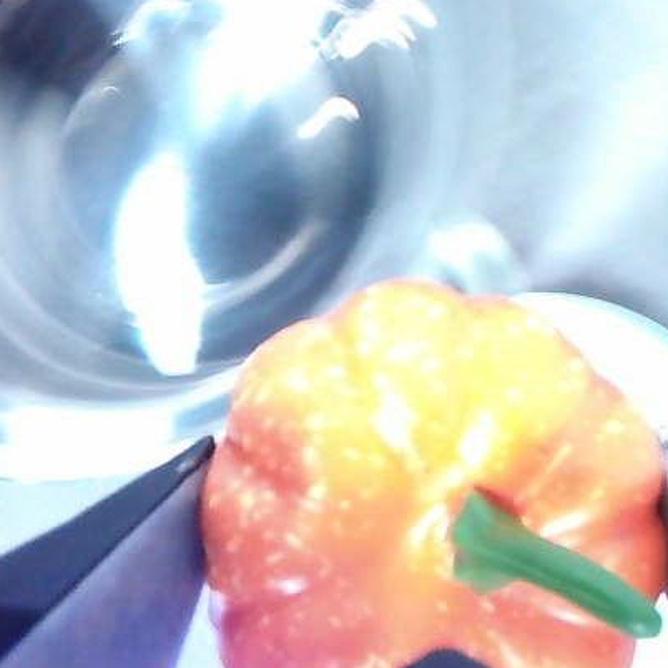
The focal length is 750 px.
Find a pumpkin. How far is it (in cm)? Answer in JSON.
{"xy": [437, 489], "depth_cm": 10.7}
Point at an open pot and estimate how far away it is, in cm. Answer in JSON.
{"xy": [170, 180], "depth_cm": 34.2}
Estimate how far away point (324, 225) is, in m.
0.344
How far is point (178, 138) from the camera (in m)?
0.342
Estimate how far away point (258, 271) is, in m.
0.335
